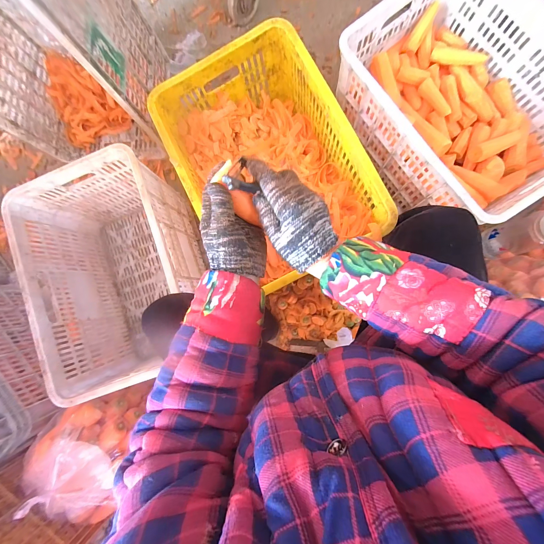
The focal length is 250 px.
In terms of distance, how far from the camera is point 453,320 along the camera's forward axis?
0.23 meters

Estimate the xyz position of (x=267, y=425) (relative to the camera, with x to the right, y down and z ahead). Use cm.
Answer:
(-0.4, 12.4, 20.4)

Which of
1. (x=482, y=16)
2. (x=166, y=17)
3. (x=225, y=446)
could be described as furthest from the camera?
(x=166, y=17)

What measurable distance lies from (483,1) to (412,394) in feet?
2.88

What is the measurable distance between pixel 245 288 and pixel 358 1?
3.639 feet

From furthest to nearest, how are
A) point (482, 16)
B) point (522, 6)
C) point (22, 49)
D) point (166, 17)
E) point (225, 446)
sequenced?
1. point (166, 17)
2. point (22, 49)
3. point (482, 16)
4. point (522, 6)
5. point (225, 446)

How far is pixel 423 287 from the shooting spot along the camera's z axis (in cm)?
23.9

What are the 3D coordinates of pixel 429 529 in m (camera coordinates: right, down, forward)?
(0.085, 0.139, 0.137)

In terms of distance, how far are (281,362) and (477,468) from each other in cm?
25.0

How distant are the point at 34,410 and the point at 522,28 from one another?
1445 millimetres

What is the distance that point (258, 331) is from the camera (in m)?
0.30

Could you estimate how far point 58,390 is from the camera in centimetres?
57.8

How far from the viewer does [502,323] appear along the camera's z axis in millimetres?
209

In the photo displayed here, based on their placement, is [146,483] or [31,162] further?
[31,162]

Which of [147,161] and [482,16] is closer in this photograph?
[482,16]

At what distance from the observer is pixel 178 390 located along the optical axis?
25.6 cm

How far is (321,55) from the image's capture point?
0.84m

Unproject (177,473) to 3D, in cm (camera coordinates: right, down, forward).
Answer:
(-7.8, 16.7, 21.0)

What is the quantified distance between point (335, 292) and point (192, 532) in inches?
8.87

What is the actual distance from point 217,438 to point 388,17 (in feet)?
2.85

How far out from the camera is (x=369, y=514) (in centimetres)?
13.1

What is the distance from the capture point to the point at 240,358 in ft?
0.92

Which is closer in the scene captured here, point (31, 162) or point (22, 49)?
point (22, 49)
